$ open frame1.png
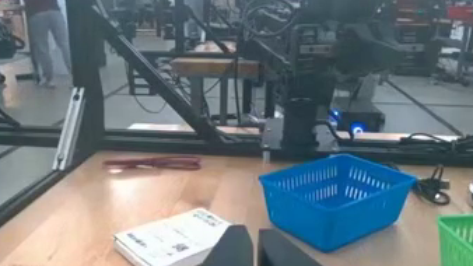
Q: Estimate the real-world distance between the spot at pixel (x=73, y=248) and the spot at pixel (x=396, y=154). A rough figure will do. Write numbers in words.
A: fifty-two centimetres
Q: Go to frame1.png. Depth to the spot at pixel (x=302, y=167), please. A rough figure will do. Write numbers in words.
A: fifty-six centimetres
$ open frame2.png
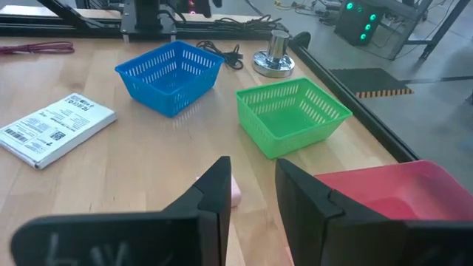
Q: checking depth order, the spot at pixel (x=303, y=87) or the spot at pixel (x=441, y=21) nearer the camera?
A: the spot at pixel (x=303, y=87)
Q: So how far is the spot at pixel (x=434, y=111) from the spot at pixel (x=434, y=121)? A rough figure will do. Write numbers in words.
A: nineteen centimetres
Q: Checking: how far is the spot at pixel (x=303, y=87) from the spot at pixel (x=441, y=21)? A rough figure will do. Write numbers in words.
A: three hundred ninety centimetres
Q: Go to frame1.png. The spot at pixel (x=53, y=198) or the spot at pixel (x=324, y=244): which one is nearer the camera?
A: the spot at pixel (x=324, y=244)
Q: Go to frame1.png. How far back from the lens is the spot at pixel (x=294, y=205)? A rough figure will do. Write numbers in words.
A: forty-eight centimetres
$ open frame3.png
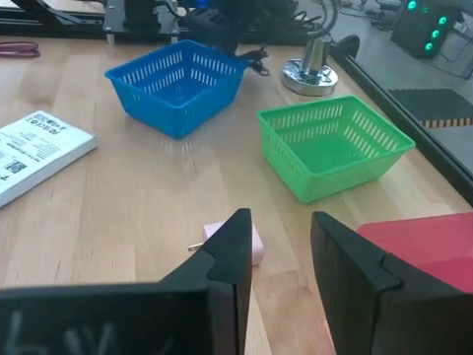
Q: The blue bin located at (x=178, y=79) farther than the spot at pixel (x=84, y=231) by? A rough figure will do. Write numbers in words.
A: nineteen centimetres
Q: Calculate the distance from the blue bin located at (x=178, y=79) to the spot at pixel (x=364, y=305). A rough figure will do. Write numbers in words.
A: forty-seven centimetres
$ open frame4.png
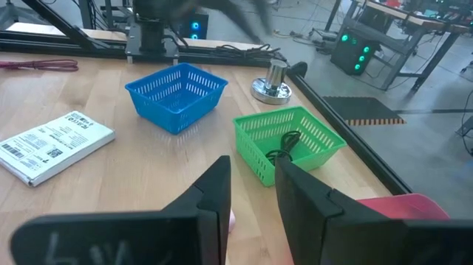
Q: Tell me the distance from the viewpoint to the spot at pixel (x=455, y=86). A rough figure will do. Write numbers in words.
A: three hundred forty-three centimetres
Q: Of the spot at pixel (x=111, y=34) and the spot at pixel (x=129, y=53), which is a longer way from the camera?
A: the spot at pixel (x=111, y=34)
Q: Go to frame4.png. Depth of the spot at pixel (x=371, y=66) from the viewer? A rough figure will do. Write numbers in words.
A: three hundred fifty-two centimetres
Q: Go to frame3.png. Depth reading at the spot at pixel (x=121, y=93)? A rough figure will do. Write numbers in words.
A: thirty-nine centimetres
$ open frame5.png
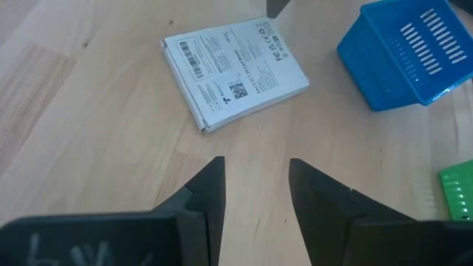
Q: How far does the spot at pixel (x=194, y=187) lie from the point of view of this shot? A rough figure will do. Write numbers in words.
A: seven centimetres
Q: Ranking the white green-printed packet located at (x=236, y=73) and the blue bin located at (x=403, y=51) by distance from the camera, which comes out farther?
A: the blue bin
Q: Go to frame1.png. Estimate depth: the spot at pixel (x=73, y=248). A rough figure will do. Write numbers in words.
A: forty-six centimetres
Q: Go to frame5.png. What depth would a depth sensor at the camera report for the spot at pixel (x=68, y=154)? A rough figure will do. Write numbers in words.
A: seventeen centimetres
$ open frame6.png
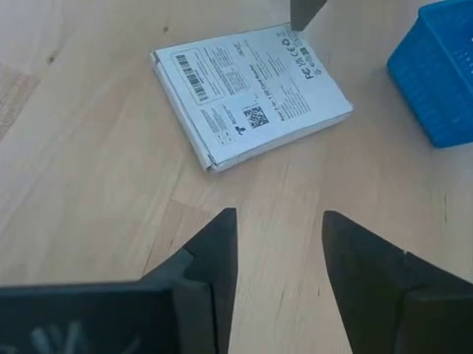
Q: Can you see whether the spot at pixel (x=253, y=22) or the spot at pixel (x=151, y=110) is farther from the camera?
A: the spot at pixel (x=253, y=22)
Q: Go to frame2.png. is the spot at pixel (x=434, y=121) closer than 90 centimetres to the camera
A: no
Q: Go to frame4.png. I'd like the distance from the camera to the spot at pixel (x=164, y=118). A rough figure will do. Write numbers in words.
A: thirty-eight centimetres
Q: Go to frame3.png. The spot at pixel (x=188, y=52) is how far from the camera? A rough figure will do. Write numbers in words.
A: forty-eight centimetres
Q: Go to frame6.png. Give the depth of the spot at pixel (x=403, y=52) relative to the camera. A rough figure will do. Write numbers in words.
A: twenty-four centimetres
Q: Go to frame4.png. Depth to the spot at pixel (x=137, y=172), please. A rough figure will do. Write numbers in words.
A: thirty-three centimetres
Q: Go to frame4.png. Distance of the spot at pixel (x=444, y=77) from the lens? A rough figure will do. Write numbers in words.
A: three hundred sixty-three centimetres
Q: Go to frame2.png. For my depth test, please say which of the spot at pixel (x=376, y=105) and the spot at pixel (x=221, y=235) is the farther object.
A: the spot at pixel (x=376, y=105)
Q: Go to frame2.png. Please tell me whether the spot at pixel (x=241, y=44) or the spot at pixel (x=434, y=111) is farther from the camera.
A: the spot at pixel (x=434, y=111)
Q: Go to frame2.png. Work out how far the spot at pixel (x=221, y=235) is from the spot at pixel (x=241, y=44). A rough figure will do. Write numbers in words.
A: sixty-two centimetres
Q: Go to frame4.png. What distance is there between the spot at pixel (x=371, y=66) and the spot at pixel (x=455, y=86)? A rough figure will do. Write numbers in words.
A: one hundred twenty-two centimetres
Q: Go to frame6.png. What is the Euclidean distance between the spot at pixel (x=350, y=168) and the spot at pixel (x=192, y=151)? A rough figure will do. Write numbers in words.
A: twelve centimetres
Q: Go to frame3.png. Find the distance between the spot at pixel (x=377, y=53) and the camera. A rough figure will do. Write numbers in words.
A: three hundred ten centimetres
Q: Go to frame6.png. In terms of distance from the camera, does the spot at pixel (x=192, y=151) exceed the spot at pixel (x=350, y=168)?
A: no
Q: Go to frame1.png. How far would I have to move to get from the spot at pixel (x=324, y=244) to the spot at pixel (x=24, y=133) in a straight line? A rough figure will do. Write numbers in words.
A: sixty centimetres
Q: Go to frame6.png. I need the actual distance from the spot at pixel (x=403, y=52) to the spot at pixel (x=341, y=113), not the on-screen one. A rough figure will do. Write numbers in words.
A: eight centimetres
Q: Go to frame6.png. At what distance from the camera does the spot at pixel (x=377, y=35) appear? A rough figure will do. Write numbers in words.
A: twenty-nine centimetres
